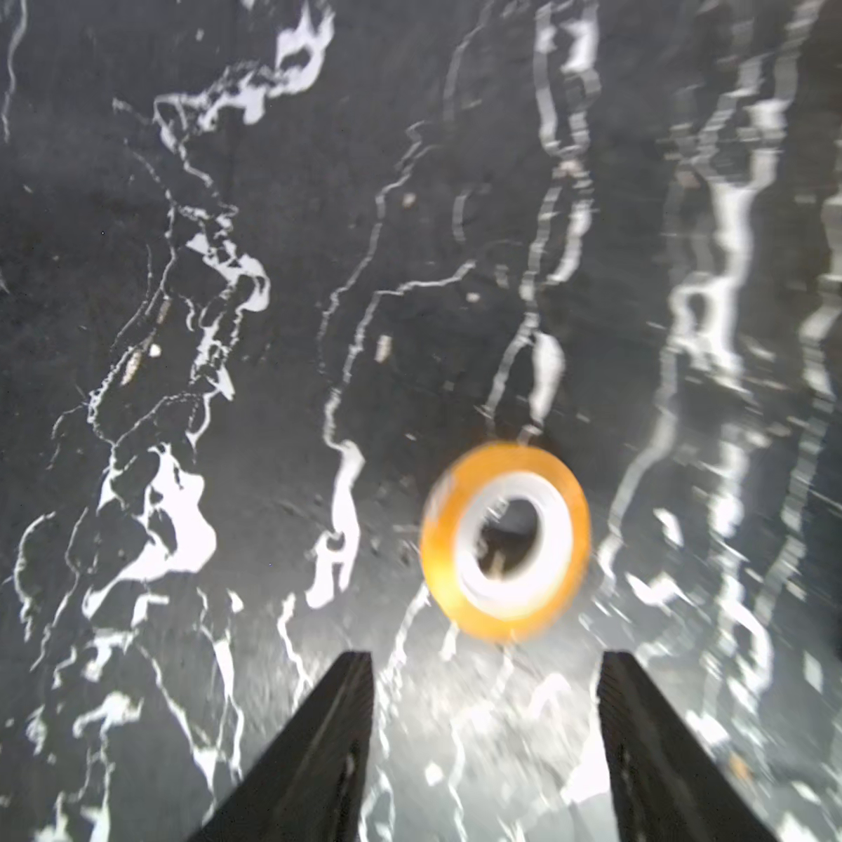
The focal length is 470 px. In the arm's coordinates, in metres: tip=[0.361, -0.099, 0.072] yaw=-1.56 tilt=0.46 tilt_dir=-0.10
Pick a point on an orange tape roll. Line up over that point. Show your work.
Orange tape roll: at (498, 606)
Spot straight below the gripper: (482, 578)
Gap right in the picture ≈ 0.006 m
Gap up in the picture ≈ -0.009 m
Picture right, in the arm's axes = (cos(yaw), sin(yaw)) = (cos(-1.56), sin(-1.56)) = (0.011, -1.000)
Picture up, in the arm's axes = (-sin(yaw), cos(yaw)) = (1.000, 0.011)
Move = gap right * picture right + gap up * picture up = 0.006 * (0.011, -1.000) + (-0.009) * (1.000, 0.011) = (-0.009, -0.006) m
Goal = tip + move = (0.361, -0.099) + (-0.009, -0.006) = (0.352, -0.105) m
Length of the move = sqrt((-0.009)^2 + (-0.006)^2) = 0.011 m
Lined up already (within 0.02 m)? 0.011 < 0.02, so yes
